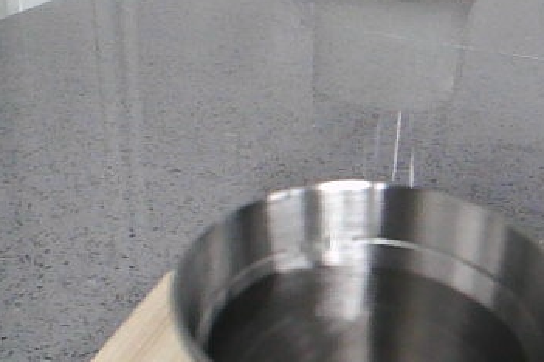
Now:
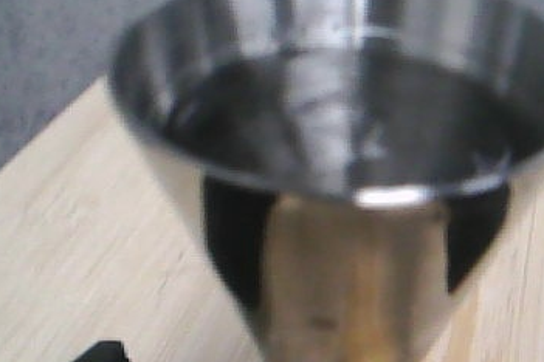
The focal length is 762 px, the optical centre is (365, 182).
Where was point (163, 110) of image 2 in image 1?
moved
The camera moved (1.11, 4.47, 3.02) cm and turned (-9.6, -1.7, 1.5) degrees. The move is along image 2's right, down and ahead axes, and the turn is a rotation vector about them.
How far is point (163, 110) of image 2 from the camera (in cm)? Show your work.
Match in image 1: it moved, so can't triangulate
Depth by eye ≈ 10.8 cm
